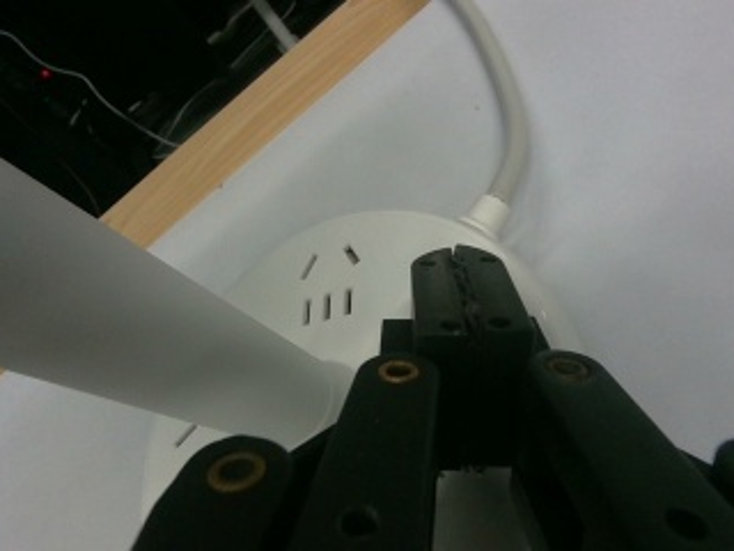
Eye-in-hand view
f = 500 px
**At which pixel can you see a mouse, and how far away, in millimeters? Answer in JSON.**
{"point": null, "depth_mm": null}

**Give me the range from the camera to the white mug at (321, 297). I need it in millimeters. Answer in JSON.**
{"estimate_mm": null}

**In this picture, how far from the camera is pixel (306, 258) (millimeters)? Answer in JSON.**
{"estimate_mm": 144}

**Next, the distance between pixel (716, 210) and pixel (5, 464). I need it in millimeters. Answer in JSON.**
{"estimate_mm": 274}

